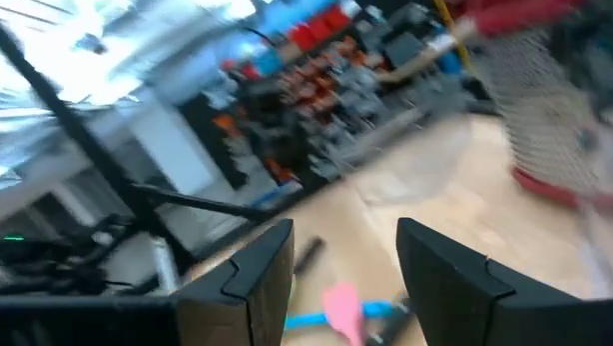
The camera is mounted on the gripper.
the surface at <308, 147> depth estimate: 29.1 in.
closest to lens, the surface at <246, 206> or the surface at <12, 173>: The surface at <246, 206>.
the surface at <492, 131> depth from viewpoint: 21.3 in.
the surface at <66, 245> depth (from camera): 31.1 in.
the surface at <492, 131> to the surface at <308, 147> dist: 14.5 in.
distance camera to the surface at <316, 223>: 24.2 in.
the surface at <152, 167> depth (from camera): 166.5 in.
